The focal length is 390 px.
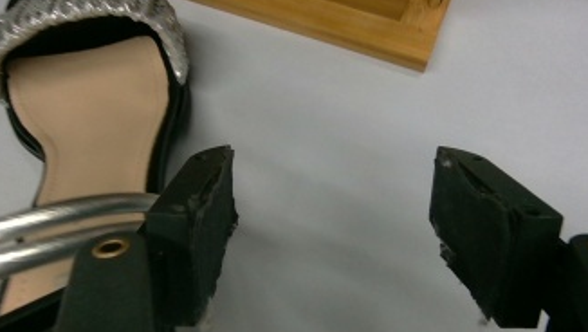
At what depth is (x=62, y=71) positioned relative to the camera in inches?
7.70

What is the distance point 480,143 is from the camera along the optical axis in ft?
0.589

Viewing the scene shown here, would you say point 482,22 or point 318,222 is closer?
point 318,222

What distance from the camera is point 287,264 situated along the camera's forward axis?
164 millimetres

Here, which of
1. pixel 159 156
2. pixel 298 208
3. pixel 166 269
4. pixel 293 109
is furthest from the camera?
pixel 293 109

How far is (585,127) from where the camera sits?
179 mm

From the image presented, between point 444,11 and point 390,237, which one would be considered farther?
point 444,11

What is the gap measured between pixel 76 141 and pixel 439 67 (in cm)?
17.4

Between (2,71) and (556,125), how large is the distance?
0.872 ft

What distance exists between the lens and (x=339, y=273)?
0.529 ft

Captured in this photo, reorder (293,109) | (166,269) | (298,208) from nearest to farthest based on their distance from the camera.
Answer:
(166,269), (298,208), (293,109)

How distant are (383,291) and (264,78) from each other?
0.383 feet

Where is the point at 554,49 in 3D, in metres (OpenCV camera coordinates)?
(0.135, -0.060, 0.197)

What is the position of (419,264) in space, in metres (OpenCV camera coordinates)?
(0.051, 0.040, 0.160)

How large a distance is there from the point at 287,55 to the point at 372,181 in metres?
0.082

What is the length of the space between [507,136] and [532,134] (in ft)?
0.038

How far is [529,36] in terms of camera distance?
201 millimetres

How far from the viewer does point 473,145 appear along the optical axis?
0.179 m

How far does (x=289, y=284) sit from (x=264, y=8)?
0.143m

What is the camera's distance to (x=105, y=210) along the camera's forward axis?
119 millimetres

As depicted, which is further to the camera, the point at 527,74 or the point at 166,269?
the point at 527,74

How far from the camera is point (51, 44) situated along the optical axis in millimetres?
195

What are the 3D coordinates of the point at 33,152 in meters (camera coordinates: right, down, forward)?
(-0.119, -0.006, 0.179)
